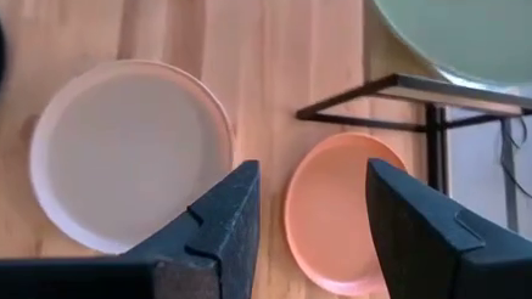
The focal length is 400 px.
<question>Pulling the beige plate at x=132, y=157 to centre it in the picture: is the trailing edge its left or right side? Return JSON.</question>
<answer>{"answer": "left"}</answer>
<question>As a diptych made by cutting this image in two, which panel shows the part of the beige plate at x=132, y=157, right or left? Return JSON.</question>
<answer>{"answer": "left"}</answer>
